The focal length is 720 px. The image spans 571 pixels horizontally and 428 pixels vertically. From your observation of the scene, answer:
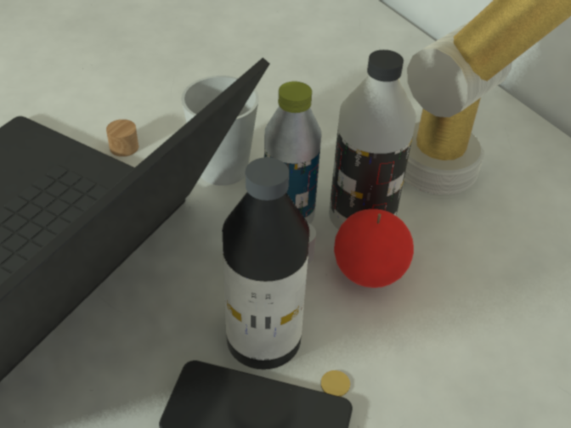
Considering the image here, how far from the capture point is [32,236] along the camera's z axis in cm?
69.2

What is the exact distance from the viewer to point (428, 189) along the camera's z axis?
0.764 meters

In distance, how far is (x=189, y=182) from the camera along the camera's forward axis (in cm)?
68.4

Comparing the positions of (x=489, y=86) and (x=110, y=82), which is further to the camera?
(x=110, y=82)

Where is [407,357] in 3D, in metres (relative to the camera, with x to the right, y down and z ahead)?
(0.106, 0.124, 0.624)

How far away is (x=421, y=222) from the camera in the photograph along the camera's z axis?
0.740 metres

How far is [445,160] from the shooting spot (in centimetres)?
75.7

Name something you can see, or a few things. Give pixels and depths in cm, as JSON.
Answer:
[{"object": "laptop", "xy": [13, 221], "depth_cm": 70.5}, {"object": "bottle", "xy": [296, 143], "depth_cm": 64.8}, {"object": "cylinder", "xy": [122, 137], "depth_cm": 77.9}]

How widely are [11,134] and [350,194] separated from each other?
0.387m

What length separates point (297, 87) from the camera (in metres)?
0.640

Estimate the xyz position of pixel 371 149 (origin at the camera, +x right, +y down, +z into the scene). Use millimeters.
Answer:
(77, -58, 640)

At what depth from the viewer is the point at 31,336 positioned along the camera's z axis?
569 millimetres

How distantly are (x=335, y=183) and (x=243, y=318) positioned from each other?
0.193 m

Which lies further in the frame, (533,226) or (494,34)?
(533,226)

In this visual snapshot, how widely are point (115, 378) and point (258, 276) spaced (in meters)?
0.170

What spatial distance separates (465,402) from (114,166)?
0.426 meters

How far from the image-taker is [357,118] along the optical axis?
632 millimetres

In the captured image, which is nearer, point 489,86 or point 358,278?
point 358,278
